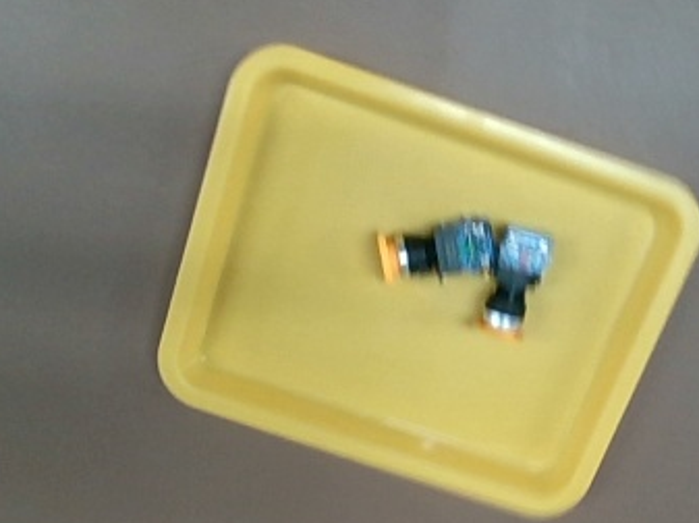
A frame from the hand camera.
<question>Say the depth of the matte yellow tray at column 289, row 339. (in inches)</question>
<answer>23.8in</answer>
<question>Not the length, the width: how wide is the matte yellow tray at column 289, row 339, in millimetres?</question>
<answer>334mm</answer>
